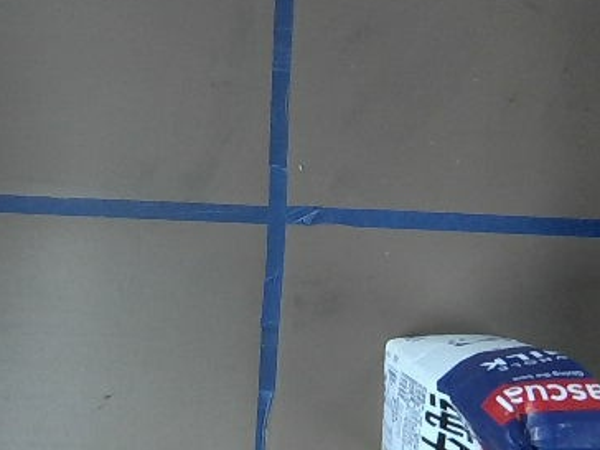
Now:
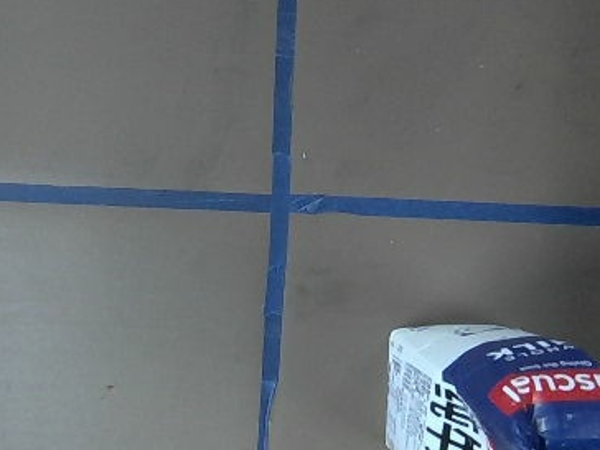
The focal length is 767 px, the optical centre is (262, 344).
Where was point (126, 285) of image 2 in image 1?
[124, 296]
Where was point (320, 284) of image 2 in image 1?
[316, 295]
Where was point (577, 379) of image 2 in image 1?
[569, 390]
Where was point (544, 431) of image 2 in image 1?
[537, 440]
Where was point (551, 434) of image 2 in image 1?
[544, 443]
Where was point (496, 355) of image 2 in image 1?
[490, 365]
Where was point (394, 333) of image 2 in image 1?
[390, 343]
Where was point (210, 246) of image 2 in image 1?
[207, 257]
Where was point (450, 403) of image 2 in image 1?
[445, 412]
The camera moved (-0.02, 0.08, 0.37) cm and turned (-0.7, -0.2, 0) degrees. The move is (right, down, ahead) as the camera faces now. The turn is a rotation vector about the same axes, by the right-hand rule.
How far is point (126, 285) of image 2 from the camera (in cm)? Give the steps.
Match in image 1: (124, 296)
Lens distortion: small
With the camera's turn undone = (124, 296) rotated by (0.7, 0.2, 0) degrees = (127, 287)
Disparity in y = 287 - 285 = 2 px, too small to triangulate
Depth ≈ 43.2 cm
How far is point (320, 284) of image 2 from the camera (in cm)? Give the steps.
Match in image 1: (316, 295)
Lens distortion: small
With the camera's turn undone = (316, 295) rotated by (0.7, 0.2, 0) degrees = (319, 286)
Disparity in y = 286 - 284 = 2 px, too small to triangulate
Depth ≈ 43.0 cm
